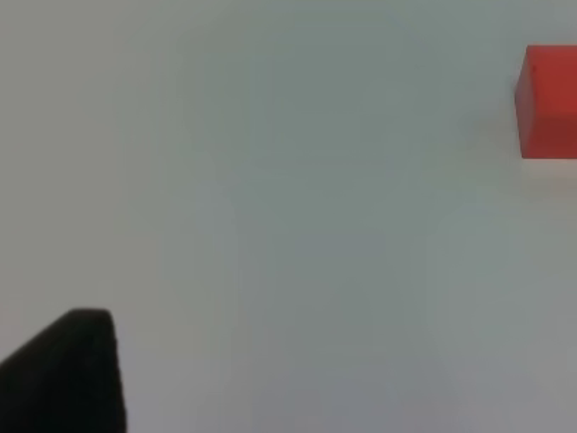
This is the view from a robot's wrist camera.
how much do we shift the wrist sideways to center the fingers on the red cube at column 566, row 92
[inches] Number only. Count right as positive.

+3.0

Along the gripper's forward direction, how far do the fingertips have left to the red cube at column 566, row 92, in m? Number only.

0.261

